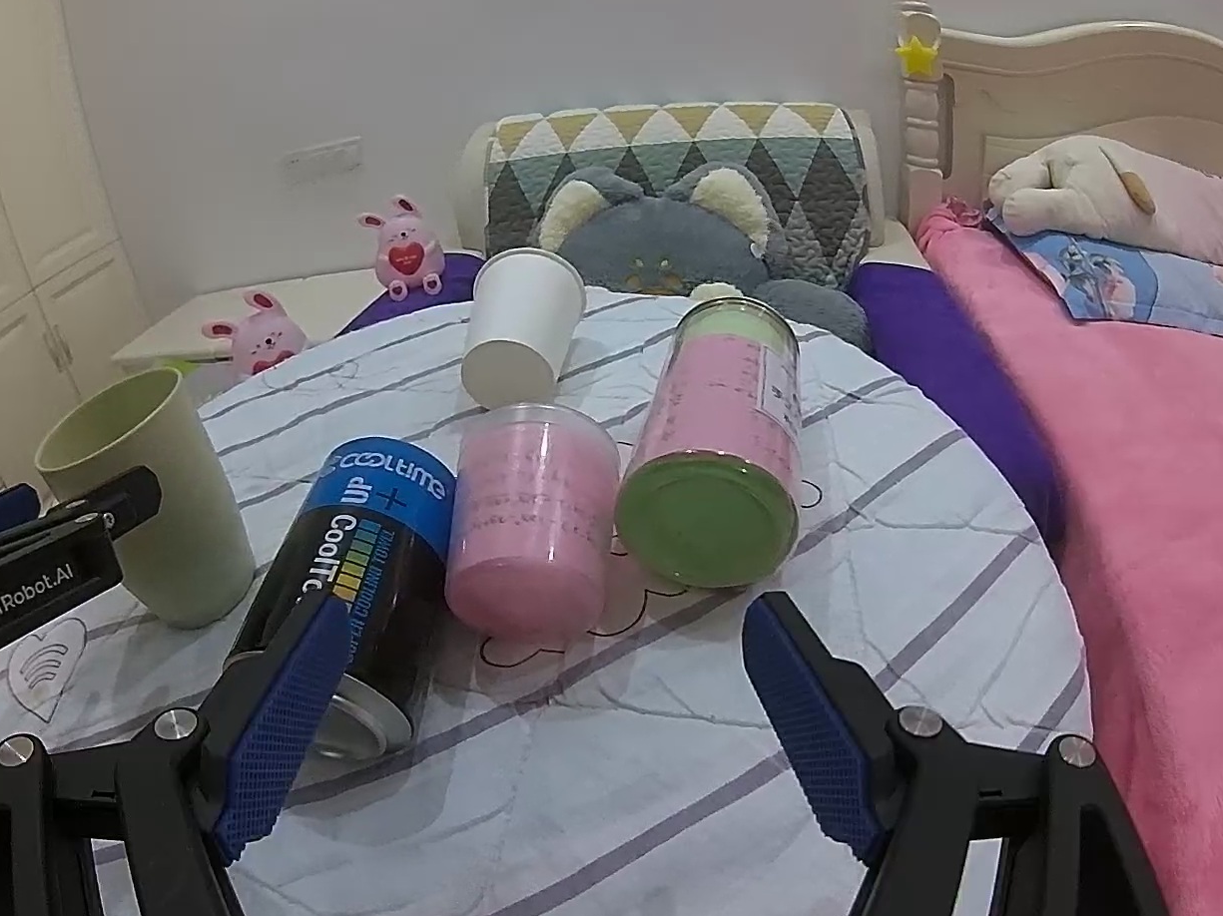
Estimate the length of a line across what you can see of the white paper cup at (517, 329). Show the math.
True span ≈ 6.0 cm
Endpoints: (469, 321), (572, 338)
Apparent span = √((572 - 469)² + (338 - 321)²) = 104 px
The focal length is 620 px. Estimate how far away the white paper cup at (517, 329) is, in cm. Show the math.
Depth = focal length × true span / apparent span = 620 × 6.0 / 104 = 35.8 cm
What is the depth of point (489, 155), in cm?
105.3
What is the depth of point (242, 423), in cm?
39.5
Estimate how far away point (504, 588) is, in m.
0.196
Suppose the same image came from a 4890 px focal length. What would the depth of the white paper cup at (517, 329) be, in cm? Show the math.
Depth = focal length × true span / apparent span = 4890 × 6.0 / 104 = 282.1 cm
